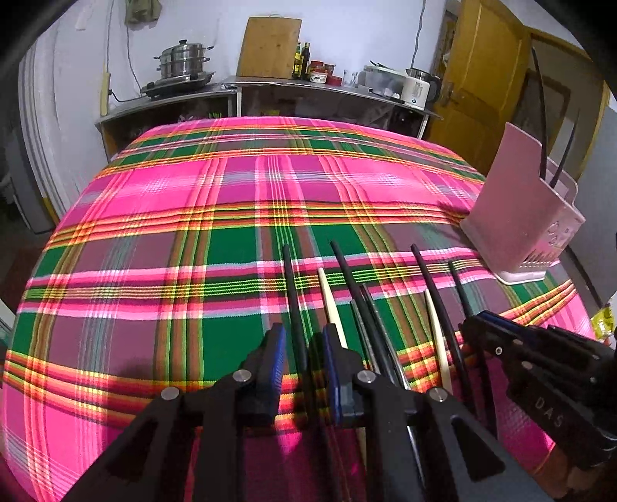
**Question:** What is the depth value of the white kettle at pixel (418, 89) (centimetres)?
**Answer:** 87.1 centimeters.

**Question:** Estimate how far from the lens the spot at (241, 71) is. Give it in centimetres.
**Answer:** 100.0 centimeters.

**Question:** Now find how far the spot at (375, 379) is from the white kettle at pixel (418, 89). Give it in centimetres.
**Answer:** 139.2 centimeters.

**Question:** Range to the plaid tablecloth at pixel (173, 201) (centimetres)?
**Answer:** 19.0 centimeters.

**Question:** Say the depth of the spot at (357, 440). Give it in centimetres.
**Answer:** 9.4 centimeters.

